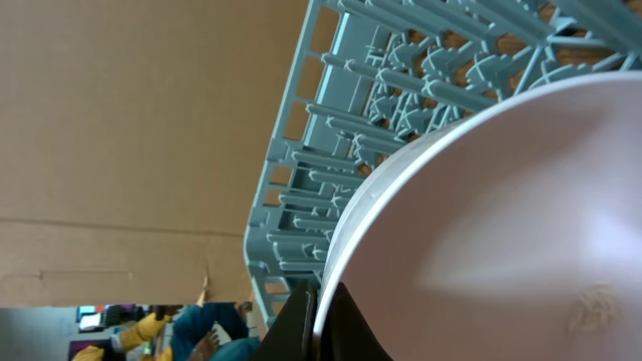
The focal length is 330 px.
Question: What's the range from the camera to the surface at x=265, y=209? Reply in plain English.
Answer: The range from the camera to the surface at x=265, y=209 is 43.5cm.

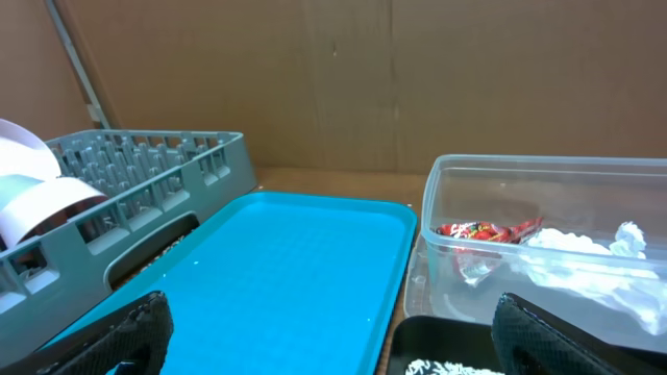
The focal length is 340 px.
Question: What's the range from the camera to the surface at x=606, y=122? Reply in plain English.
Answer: The range from the camera to the surface at x=606, y=122 is 48.5cm.

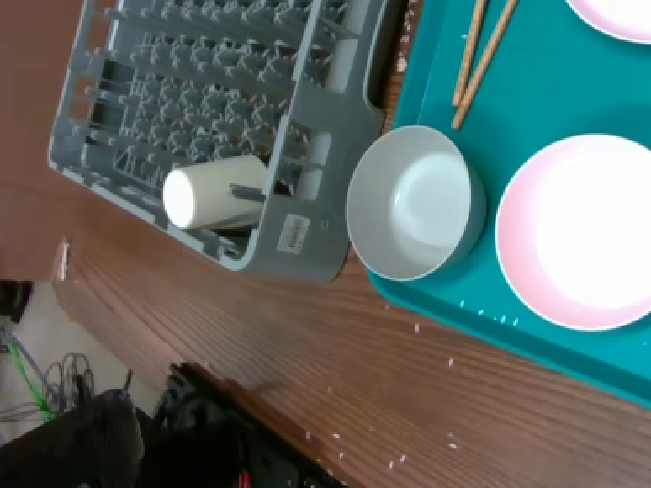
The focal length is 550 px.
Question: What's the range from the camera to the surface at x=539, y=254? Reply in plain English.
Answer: The range from the camera to the surface at x=539, y=254 is 35.0cm.

